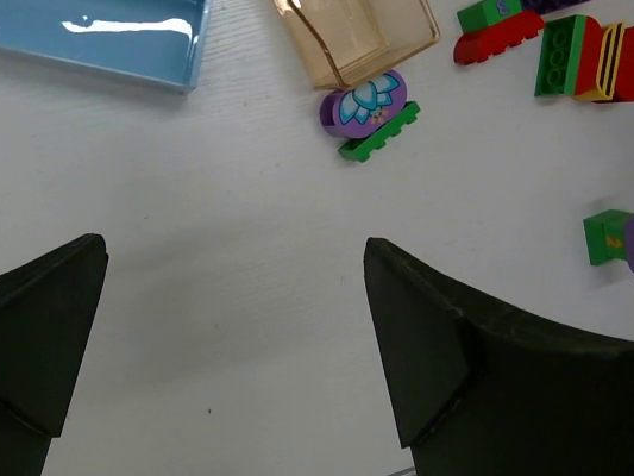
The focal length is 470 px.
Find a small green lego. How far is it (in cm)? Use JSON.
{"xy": [558, 64], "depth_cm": 38.7}
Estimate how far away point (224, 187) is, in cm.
37.2
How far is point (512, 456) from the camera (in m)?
0.069
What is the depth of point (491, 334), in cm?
7.2
